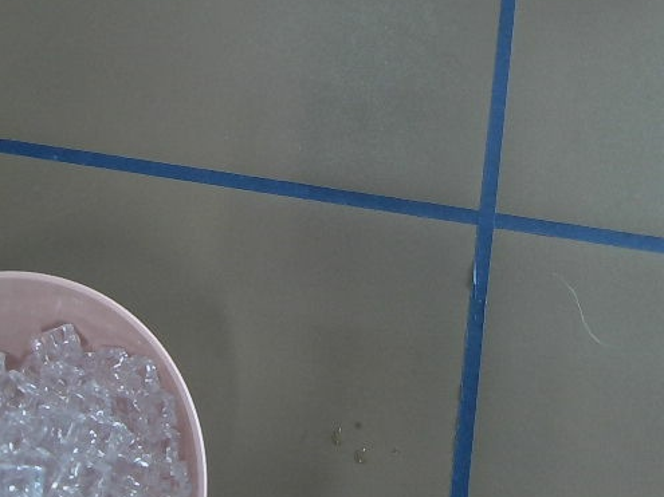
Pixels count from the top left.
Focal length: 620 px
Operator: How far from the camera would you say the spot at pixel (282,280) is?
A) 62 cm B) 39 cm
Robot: B
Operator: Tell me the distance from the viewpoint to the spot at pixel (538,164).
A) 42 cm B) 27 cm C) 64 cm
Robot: A
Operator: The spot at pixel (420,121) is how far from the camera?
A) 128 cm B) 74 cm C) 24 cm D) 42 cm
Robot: D
